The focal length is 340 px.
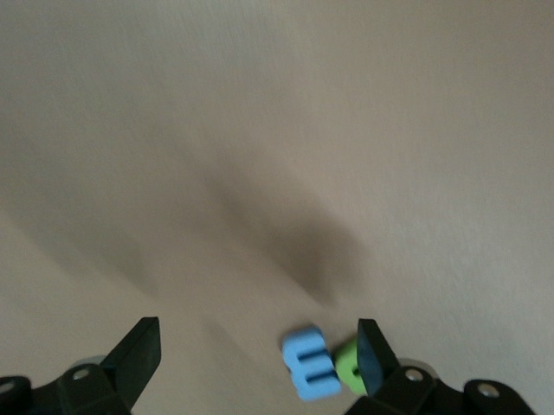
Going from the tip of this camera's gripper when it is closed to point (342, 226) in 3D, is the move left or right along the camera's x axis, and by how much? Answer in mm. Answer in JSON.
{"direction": "right", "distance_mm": 42}

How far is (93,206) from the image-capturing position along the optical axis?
177 mm

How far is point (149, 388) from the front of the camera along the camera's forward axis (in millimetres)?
196

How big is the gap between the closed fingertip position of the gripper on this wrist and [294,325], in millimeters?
26

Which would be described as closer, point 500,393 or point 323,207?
point 500,393

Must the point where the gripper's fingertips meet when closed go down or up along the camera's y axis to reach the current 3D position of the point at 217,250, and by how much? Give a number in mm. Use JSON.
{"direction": "up", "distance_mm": 42}

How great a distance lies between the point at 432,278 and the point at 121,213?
0.544ft

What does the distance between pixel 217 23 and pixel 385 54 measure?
3.13 inches

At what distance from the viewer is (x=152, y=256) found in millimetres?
180

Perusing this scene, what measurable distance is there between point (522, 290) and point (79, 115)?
24.3cm

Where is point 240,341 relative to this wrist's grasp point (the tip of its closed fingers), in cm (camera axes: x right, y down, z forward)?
(-1.2, 1.1, 2.2)

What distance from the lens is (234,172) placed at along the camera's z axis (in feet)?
0.554

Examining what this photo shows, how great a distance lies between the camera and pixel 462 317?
175mm

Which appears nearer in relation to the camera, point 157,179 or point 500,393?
point 500,393

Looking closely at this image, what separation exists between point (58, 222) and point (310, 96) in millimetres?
149

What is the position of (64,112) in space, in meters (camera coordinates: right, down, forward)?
(-0.109, -0.050, 0.169)

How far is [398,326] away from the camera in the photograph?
17.8 centimetres

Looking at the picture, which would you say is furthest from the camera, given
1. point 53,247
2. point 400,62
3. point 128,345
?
point 53,247

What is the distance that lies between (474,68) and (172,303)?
0.192 m

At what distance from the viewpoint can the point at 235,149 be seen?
167mm

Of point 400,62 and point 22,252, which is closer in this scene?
point 400,62

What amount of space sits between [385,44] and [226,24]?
7.4 cm

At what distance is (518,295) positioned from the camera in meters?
0.171

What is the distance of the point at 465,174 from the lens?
0.161 metres

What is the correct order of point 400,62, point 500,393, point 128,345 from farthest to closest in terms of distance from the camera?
point 400,62
point 128,345
point 500,393

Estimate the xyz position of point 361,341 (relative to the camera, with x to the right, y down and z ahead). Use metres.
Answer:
(0.035, 0.056, 0.142)

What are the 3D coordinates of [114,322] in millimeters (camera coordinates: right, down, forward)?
(-94, 63, 189)
